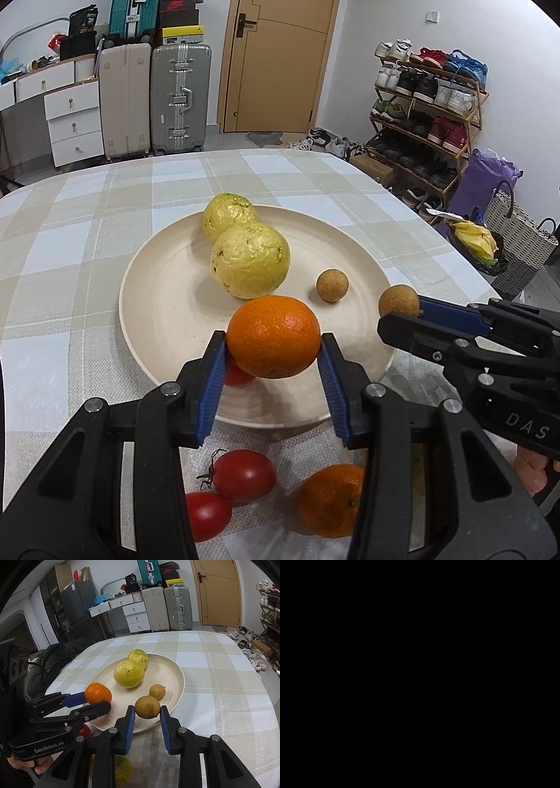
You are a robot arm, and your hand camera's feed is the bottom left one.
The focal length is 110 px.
**Question:** Estimate depth: the small brown fruit near (147,706). No need to be exact.
**Answer:** Close to 11 cm.

**Question:** what's the real distance the small brown fruit near (147,706) to point (130,627)
No need to be exact.
**Answer:** 181 cm

**Question:** Give an estimate of the distance between point (87,606) and point (75,613). No need to be exact.
**Answer:** Roughly 29 cm.

